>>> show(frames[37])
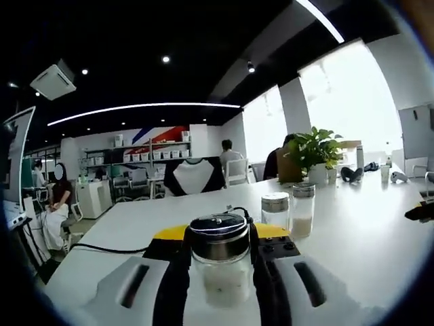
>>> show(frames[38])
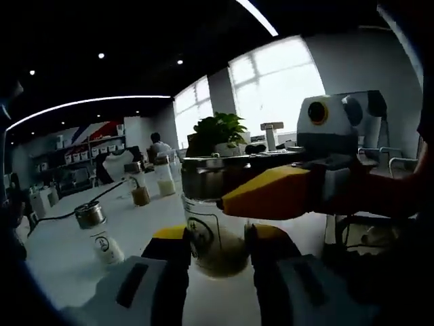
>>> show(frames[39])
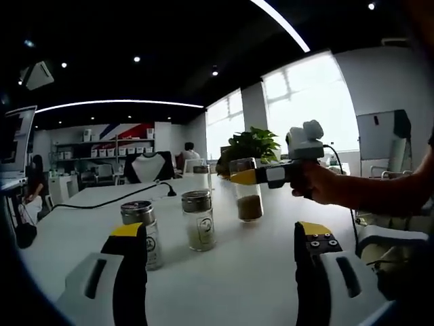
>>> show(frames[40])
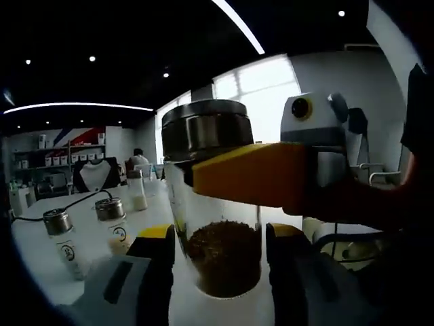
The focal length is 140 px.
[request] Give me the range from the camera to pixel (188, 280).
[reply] approx. 0.11m
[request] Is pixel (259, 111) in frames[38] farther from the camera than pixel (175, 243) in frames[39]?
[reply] yes
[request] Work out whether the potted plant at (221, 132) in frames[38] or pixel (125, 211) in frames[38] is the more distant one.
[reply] the potted plant at (221, 132) in frames[38]
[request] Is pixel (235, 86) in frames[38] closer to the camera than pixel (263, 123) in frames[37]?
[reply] yes
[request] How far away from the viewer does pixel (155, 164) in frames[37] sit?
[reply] approx. 4.39m
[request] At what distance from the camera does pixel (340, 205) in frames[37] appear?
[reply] approx. 0.36m
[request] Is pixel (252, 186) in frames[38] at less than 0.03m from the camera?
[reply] no
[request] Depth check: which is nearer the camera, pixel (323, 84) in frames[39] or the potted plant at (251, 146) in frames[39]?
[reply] the potted plant at (251, 146) in frames[39]
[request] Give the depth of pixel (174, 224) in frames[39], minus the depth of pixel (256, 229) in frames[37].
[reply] 0.19m
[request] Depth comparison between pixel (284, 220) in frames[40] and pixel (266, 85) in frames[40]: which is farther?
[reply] pixel (266, 85) in frames[40]
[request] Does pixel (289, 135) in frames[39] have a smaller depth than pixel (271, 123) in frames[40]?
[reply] yes
